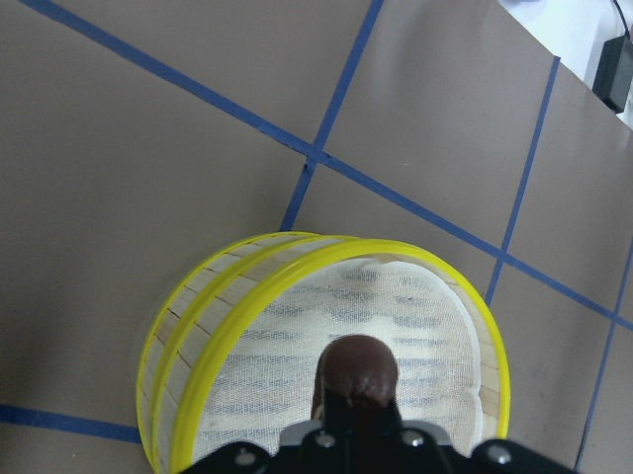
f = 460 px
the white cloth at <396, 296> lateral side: Right.
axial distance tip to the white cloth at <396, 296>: 146 mm.
